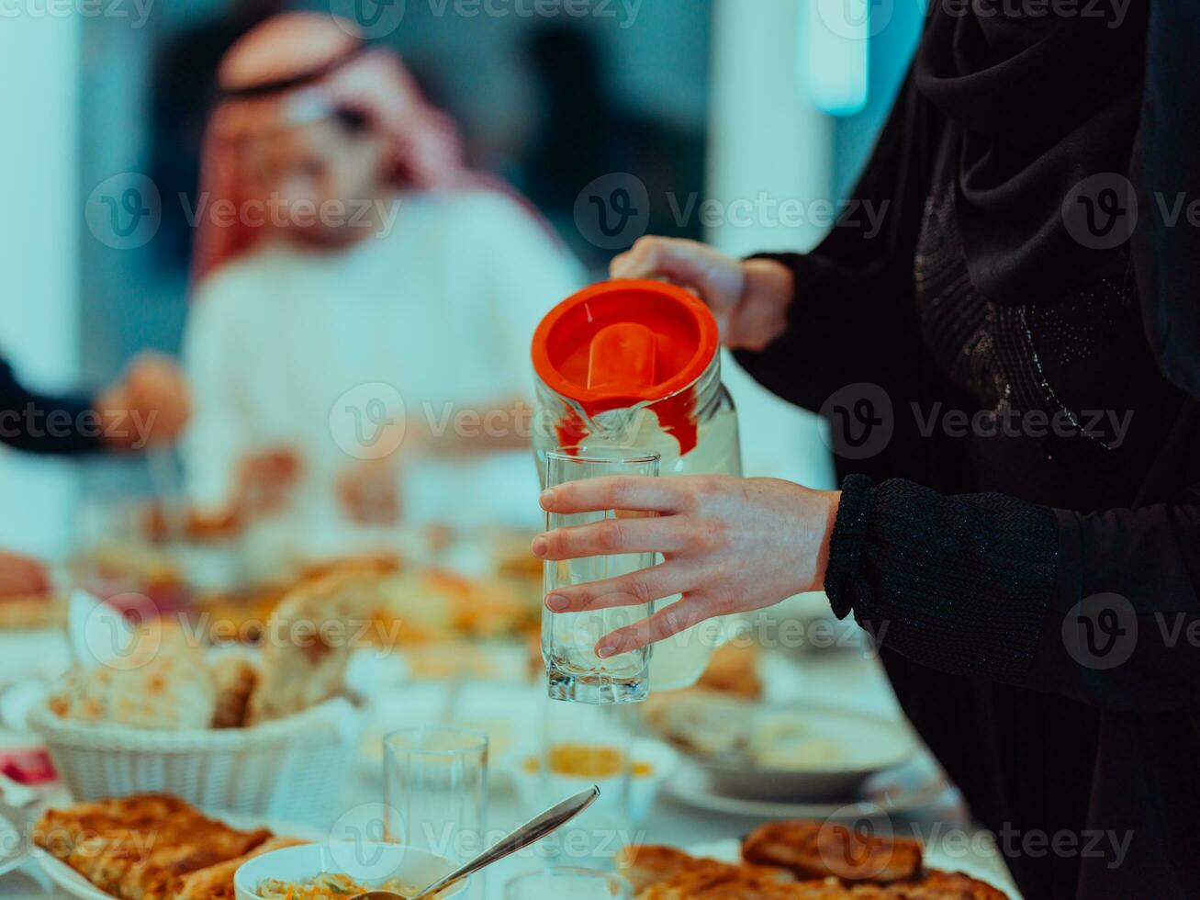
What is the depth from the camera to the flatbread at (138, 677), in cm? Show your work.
Opposite edges: (54, 698), (215, 697)
Actual size across the line of sight ≈ 10.8 cm
Size in pixels = sqrt((215 - 54)^2 + (698 - 697)^2) = 161 px
Focal length ≈ 2870 px
Distance = focal length * actual size / size in pixels = 2870 * 10.8 / 161 = 192.5 cm
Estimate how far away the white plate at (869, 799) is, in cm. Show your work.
Opposite edges: (661, 790), (949, 785)
Actual size across the line of sight ≈ 21.5 cm
Size in pixels = sqrt((949 - 661)^2 + (790 - 785)^2) = 288 px
Distance = focal length * actual size / size in pixels = 2870 * 21.5 / 288 = 214.3 cm
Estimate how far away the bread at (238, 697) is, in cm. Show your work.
Opposite edges: (235, 656), (235, 728)
Actual size across the line of sight ≈ 4.9 cm
Size in pixels = 728 - 656 = 72 px
Distance = focal length * actual size / size in pixels = 2870 * 4.9 / 72 = 195.3 cm
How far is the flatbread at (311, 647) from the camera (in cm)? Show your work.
Opposite edges: (375, 574), (247, 724)
Actual size across the line of sight ≈ 13.5 cm
Size in pixels = sqrt((375 - 247)^2 + (724 - 574)^2) = 197 px
Distance = focal length * actual size / size in pixels = 2870 * 13.5 / 197 = 196.7 cm
